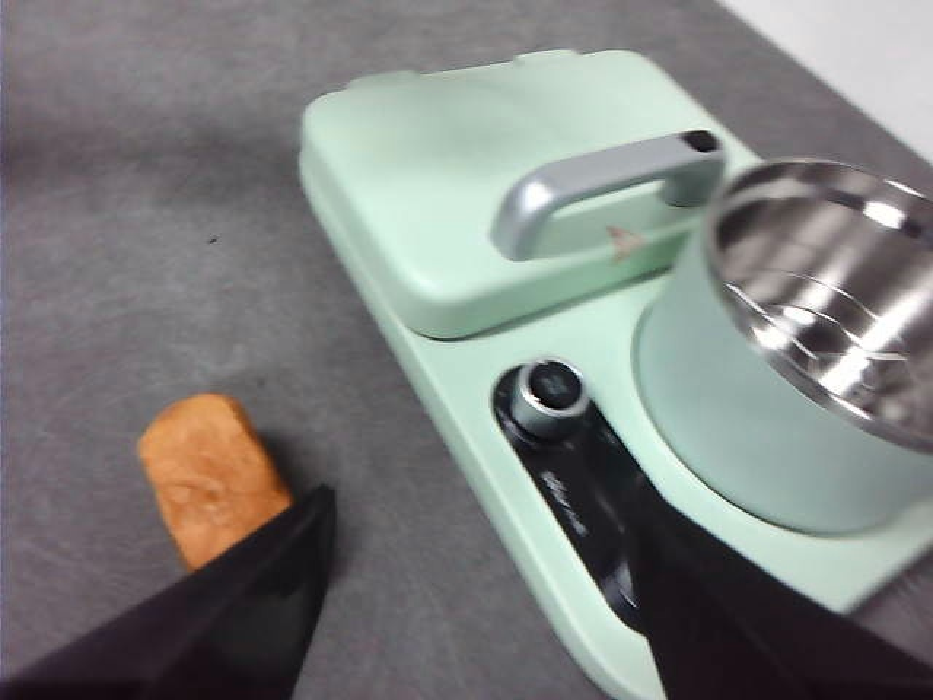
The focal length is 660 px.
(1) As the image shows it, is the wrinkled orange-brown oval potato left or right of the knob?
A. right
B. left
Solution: B
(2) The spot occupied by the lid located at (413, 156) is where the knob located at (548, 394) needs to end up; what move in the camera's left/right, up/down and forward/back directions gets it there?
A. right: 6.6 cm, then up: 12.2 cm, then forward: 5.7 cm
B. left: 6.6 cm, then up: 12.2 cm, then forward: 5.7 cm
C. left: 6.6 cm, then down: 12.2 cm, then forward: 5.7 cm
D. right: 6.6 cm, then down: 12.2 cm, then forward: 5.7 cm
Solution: B
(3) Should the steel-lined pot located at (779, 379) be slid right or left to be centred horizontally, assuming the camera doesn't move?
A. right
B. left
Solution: B
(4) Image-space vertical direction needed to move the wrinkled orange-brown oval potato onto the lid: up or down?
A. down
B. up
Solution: B
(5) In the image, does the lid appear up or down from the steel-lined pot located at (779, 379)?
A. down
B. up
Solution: B
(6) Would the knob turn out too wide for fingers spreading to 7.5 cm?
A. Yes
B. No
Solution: B
